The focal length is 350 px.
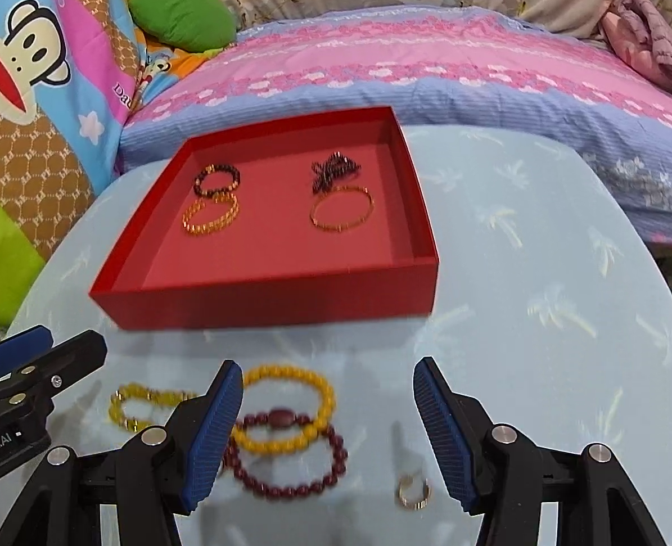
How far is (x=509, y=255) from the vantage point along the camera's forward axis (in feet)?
0.801

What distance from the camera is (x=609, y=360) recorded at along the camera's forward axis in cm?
17.2

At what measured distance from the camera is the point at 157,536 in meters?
0.043

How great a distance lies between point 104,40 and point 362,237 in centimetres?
64.5

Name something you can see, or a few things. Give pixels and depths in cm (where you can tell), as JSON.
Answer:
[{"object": "dark red bead bracelet", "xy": [293, 491]}, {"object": "yellow bead bracelet", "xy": [320, 386]}, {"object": "light blue palm-print cloth", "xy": [550, 352], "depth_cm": 18.7}, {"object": "small ring", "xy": [413, 492]}]

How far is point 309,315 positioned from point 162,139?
44.9cm

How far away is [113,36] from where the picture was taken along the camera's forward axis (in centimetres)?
49.5

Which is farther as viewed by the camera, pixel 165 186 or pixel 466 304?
pixel 165 186

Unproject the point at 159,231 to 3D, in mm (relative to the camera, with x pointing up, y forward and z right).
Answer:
(42, 311, -173)

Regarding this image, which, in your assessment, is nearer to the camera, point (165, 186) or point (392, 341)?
point (392, 341)

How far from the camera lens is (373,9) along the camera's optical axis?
906 millimetres

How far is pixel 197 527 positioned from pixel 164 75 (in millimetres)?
830

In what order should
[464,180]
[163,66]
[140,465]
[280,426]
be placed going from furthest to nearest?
[163,66]
[464,180]
[280,426]
[140,465]

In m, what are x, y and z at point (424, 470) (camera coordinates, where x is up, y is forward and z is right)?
(-0.103, 0.157, 0.047)

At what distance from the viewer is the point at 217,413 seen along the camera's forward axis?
89 millimetres

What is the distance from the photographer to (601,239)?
0.241m

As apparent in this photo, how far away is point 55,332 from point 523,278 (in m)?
0.417

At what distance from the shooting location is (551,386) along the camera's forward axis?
0.173 m
